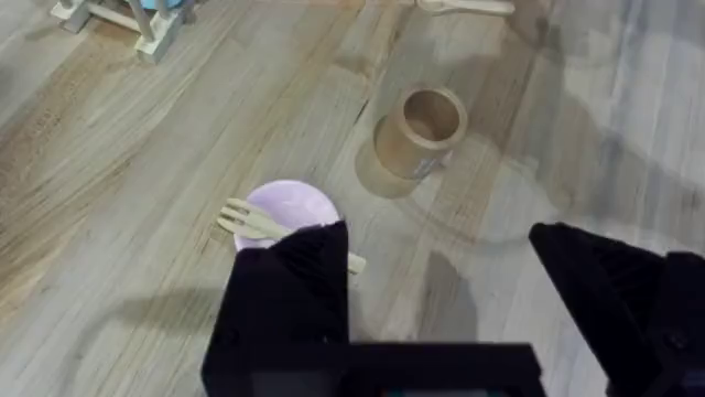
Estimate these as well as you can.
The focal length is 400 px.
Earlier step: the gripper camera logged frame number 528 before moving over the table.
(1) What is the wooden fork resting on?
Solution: The pale pink dish
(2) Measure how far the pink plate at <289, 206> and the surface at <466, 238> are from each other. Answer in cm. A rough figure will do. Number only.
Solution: 15
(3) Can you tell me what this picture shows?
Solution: A black gripper is over a wooden surface holding a tan-brown cylindrical cup, a small pale pink dish with a wooden fork across it, and a few partly visible items at the top edge.
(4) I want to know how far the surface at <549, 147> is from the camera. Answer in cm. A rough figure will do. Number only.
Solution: 39
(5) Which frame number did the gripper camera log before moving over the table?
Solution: Frame 528
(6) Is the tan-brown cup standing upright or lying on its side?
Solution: Standing upright
